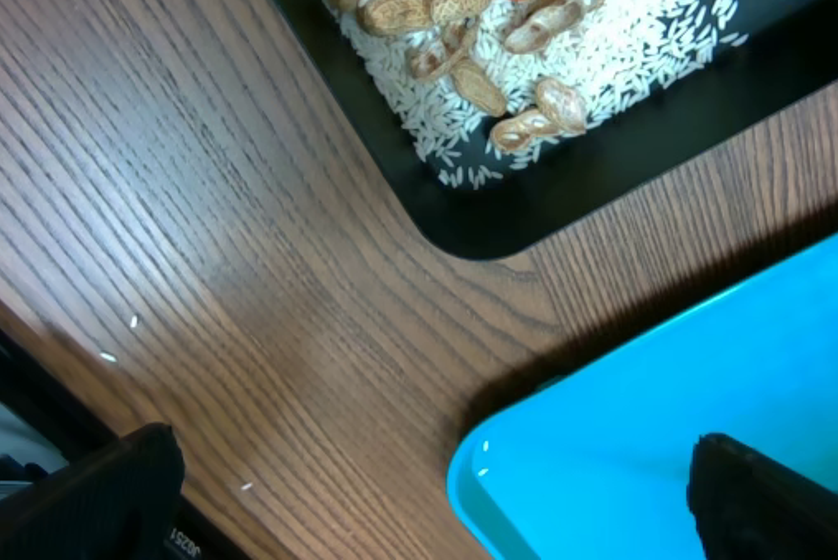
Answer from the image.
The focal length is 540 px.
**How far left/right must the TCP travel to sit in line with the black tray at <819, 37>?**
right 12 cm

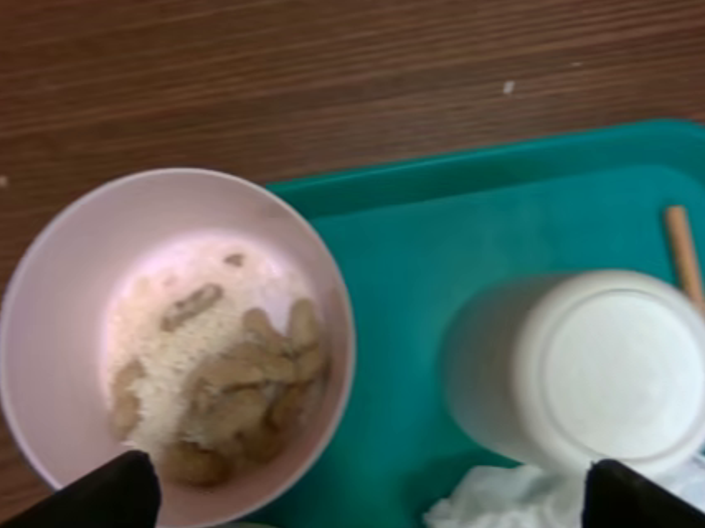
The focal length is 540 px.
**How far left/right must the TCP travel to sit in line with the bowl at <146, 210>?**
left 8 cm

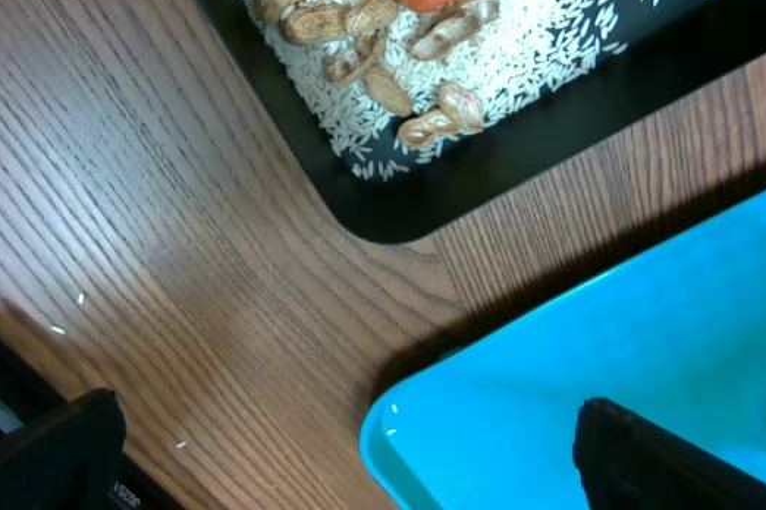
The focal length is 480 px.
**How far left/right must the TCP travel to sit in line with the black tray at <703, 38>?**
right 13 cm

